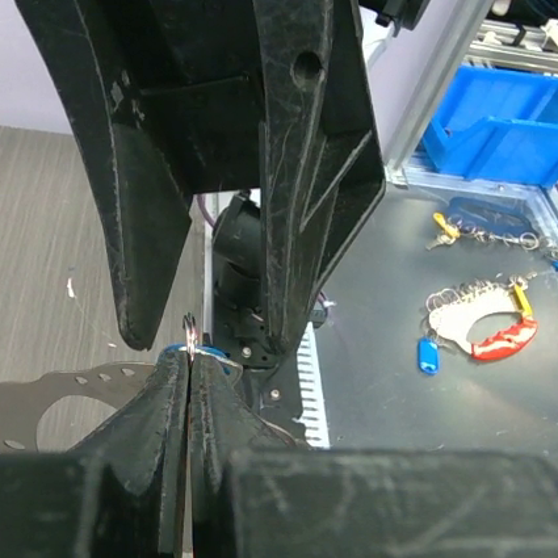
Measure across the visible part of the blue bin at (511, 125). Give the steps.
Actual span ≈ 18.2 cm
Opposite edges: (512, 182), (524, 73)
Span in the image = √((524 − 512)² + (182 − 73)²) = 110 px
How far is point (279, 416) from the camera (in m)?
0.57
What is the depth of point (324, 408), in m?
0.59
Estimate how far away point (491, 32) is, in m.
1.21
